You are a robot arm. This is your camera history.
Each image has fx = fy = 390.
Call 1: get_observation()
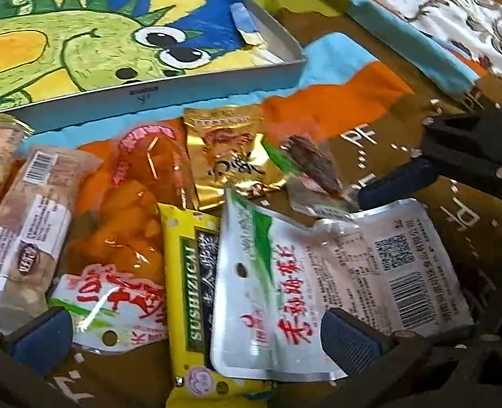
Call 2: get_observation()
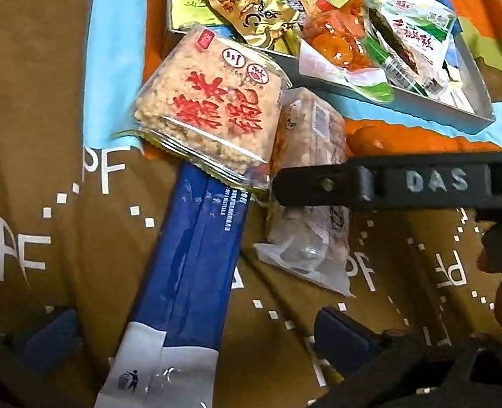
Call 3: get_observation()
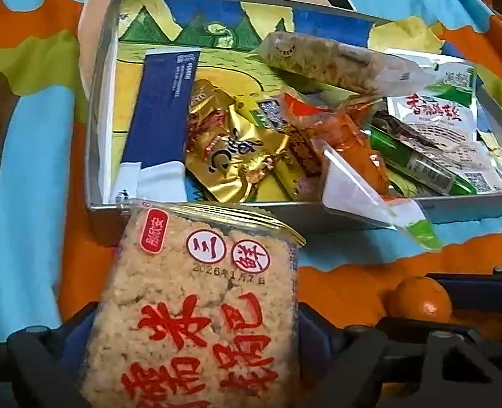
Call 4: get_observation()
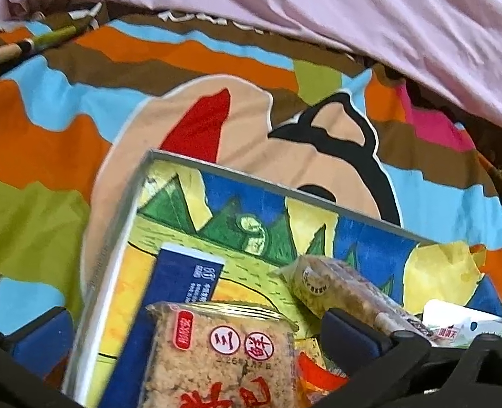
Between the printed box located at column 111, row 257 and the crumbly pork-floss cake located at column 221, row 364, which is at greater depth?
It would be the printed box.
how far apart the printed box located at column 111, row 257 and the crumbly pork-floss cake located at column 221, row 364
About 4 inches apart.
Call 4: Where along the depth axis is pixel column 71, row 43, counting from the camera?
Somewhere near 15 inches.
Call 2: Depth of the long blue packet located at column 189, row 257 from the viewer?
7 inches, roughly.
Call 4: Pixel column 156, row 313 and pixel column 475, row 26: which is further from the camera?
I'd go with pixel column 475, row 26.
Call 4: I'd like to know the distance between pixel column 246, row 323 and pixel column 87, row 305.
Straight line: 3 inches.
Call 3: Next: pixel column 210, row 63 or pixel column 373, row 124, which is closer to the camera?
The nearer one is pixel column 373, row 124.
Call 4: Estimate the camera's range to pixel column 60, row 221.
It's about 9 inches away.
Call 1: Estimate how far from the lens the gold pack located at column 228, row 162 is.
I'd say 10 inches.
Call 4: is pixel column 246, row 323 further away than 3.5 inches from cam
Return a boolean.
True
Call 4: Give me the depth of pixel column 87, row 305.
The depth is 7 inches.
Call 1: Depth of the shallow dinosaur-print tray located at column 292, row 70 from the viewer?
The depth is 14 inches.
